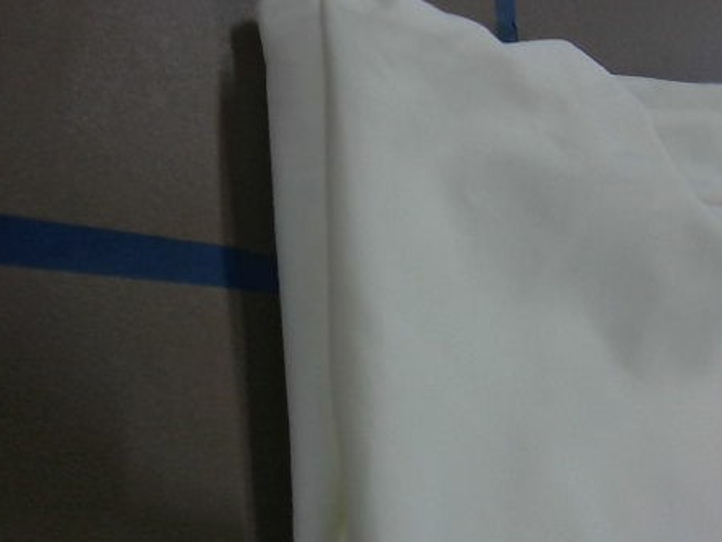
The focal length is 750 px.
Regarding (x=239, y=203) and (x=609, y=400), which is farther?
(x=609, y=400)

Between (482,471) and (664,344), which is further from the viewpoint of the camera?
(664,344)

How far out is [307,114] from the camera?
18.6 cm

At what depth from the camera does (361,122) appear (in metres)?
0.192

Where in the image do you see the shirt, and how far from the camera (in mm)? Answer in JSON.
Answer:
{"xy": [532, 357], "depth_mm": 229}

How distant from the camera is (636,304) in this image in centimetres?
25.8

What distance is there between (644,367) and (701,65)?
153 millimetres

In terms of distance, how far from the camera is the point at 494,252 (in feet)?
0.729

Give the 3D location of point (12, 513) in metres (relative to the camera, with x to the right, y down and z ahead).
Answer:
(-0.066, 0.046, 0.141)

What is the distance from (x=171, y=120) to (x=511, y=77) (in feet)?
0.359

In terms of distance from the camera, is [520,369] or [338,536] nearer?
[338,536]

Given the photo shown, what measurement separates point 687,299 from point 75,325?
0.211 meters

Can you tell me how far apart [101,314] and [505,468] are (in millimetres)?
121

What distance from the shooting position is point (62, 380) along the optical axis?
15.0cm

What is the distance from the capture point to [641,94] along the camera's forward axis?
0.288 m

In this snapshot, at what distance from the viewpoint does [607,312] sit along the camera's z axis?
9.88 inches

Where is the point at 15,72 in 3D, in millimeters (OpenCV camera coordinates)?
(-71, -41, 152)

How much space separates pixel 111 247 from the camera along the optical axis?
15.9 centimetres
